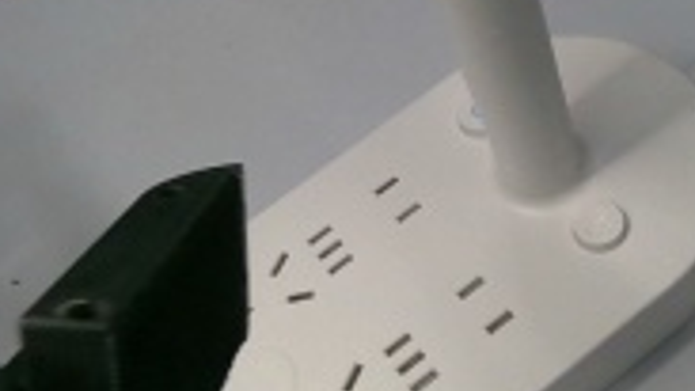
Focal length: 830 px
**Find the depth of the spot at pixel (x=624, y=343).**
about 0.206m

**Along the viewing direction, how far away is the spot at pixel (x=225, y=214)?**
about 0.095m

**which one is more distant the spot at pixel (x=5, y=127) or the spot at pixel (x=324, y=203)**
the spot at pixel (x=5, y=127)

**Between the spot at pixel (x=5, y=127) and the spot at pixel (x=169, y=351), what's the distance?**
about 0.331m

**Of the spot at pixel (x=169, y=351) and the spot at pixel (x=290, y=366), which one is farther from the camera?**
the spot at pixel (x=290, y=366)

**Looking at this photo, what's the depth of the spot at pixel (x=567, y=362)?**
about 0.198m

